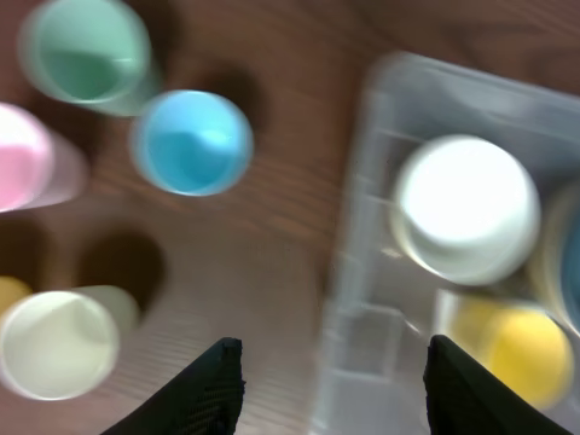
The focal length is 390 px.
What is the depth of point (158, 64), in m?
0.364
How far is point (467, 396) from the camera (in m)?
0.066
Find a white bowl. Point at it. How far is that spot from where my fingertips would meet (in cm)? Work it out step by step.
Where the fingertips would meet: pixel (321, 357), depth ≈ 9.5 cm
White bowl: pixel (465, 207), depth ≈ 37.2 cm
Ahead = object depth − fingertip depth = 37.2 − 9.5 = 27.7 cm
Right of the fingertips ≈ 13.4 cm
Down from the fingertips ≈ -4.4 cm
Total distance = √(ahead² + right² + down²) = √(27.7² + 13.4² + (-4.4)²) = 31.1 cm
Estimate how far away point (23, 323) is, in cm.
27.8
